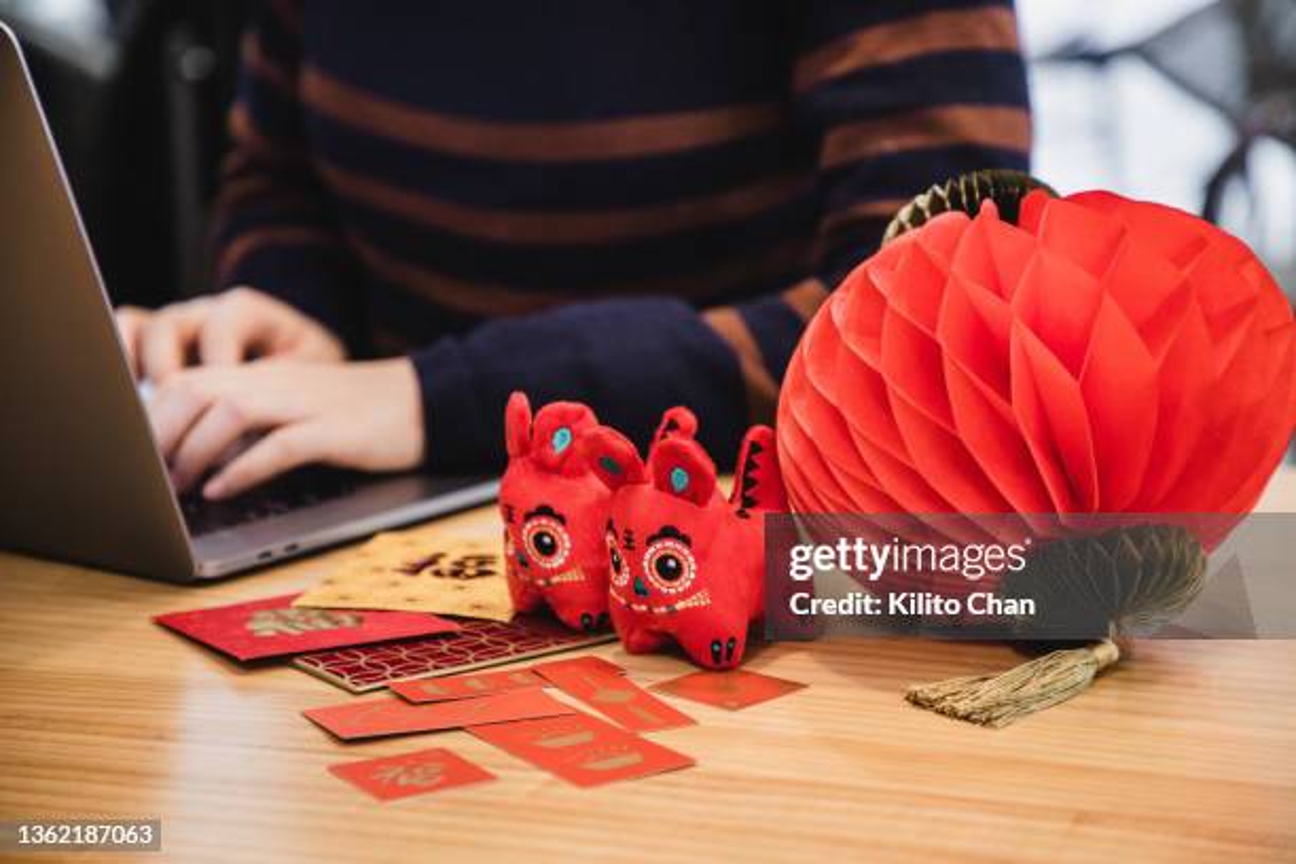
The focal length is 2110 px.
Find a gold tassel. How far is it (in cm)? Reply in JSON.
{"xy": [1017, 687], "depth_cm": 87.0}
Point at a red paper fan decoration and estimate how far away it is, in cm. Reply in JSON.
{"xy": [1045, 409], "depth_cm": 86.1}
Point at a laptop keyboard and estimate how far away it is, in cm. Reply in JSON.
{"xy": [267, 498], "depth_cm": 124.0}
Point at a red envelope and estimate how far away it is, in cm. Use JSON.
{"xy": [445, 653], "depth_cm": 93.7}
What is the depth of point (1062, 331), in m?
0.868
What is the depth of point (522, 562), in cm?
95.1
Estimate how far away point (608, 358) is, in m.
1.297
